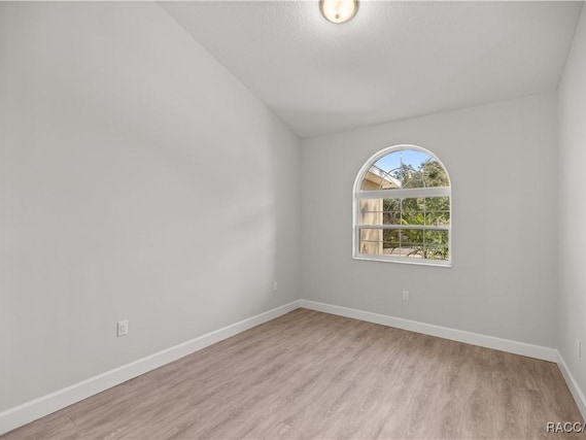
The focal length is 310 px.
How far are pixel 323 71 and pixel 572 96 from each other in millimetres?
2010

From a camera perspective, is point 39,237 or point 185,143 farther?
point 185,143

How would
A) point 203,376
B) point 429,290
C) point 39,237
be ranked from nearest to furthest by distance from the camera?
point 39,237
point 203,376
point 429,290

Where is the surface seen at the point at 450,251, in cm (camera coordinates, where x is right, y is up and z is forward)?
(172, -35, 333)

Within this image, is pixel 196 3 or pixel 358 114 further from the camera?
pixel 358 114

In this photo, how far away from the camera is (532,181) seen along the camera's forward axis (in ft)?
9.41

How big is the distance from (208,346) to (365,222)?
2.43 metres

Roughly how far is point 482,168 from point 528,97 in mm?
734

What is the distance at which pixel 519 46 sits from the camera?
2.37m

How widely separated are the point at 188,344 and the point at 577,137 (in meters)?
3.58

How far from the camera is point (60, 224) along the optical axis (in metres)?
2.10

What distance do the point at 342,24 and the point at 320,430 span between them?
2.95m

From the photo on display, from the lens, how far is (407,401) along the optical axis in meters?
2.18

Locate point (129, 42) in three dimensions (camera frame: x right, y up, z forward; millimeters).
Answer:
(-1332, 1442, 2488)

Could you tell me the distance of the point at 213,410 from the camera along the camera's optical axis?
2.07 m

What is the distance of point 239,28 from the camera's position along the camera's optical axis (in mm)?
2733

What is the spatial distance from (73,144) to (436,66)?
2999mm

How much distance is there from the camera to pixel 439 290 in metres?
3.38

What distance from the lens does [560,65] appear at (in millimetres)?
2490

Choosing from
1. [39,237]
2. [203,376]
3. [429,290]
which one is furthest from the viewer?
[429,290]

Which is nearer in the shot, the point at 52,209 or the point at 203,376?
the point at 52,209

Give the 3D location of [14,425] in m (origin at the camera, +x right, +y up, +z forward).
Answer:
(-1.72, -1.26, 1.89)

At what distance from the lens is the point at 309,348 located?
10.1 feet
